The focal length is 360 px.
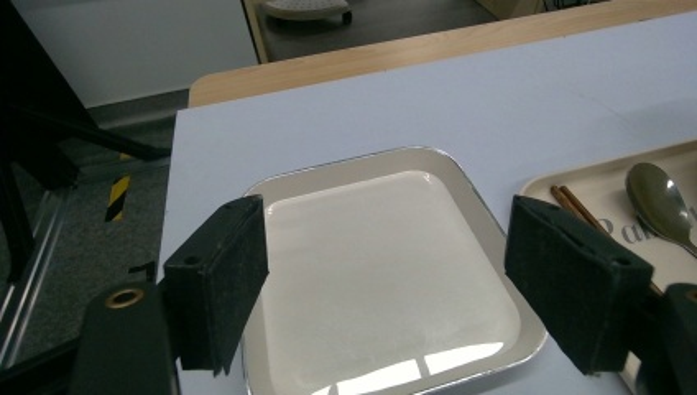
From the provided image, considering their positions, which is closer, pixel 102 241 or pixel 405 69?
pixel 405 69

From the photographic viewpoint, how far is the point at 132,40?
3.841ft

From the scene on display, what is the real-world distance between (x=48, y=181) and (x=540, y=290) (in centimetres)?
144.3

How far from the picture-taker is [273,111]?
0.322 metres

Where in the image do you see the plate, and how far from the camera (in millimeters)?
[387, 272], 211 millimeters

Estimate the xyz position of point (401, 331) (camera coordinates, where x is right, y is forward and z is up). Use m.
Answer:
(0.028, 0.187, -0.070)

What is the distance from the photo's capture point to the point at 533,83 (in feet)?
1.068

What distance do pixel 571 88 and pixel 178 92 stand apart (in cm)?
135.7

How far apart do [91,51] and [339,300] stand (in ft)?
4.568

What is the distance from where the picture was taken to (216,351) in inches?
2.76

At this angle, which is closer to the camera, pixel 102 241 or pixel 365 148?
pixel 365 148

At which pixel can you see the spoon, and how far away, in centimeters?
(663,201), 21.0 centimeters

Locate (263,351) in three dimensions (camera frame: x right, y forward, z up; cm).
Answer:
(-4.4, 18.2, -7.9)

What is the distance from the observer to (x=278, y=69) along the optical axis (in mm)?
404

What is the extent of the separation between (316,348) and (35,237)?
4.063ft

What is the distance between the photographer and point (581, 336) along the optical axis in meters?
0.073

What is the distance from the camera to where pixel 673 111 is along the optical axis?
0.947ft

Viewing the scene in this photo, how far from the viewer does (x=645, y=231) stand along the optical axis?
0.710 ft

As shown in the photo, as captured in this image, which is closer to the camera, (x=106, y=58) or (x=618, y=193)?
(x=618, y=193)
